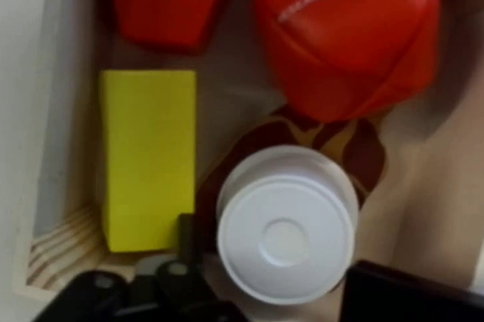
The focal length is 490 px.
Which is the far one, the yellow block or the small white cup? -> The yellow block.
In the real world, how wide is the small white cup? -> 0.037 m.
